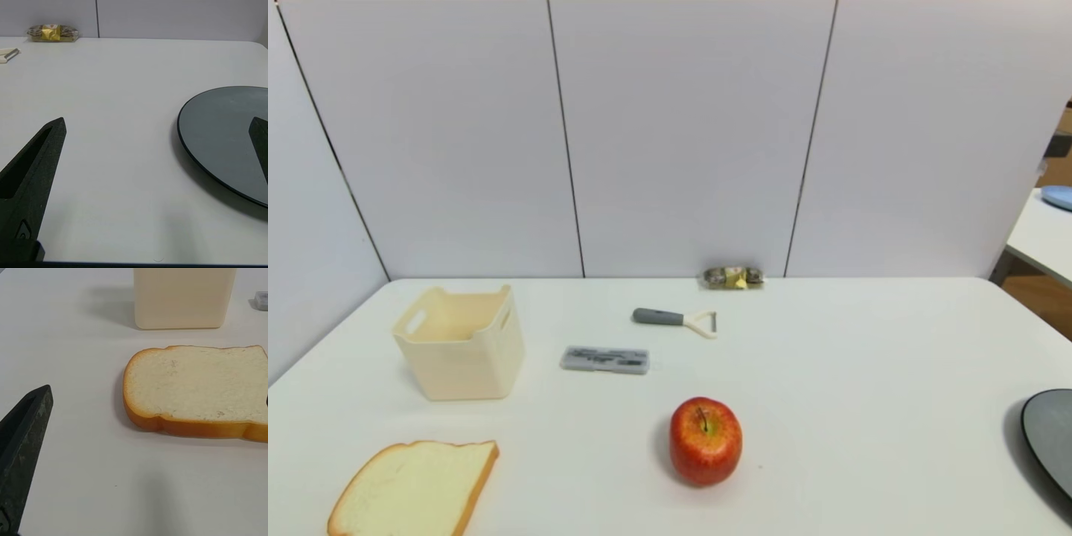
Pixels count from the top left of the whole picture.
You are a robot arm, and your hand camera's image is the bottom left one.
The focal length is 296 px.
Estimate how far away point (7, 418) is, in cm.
9.7
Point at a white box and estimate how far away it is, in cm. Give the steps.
Pixel: (183, 279)
Edges: (134, 281), (234, 281)
Apparent span = 234 - 134 = 100 px
Physical span ≈ 10.8 cm
Distance from the camera = focal length × physical span / apparent span = 296 × 10.8 / 100 = 32.0 cm
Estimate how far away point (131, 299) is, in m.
0.425
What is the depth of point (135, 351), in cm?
32.3
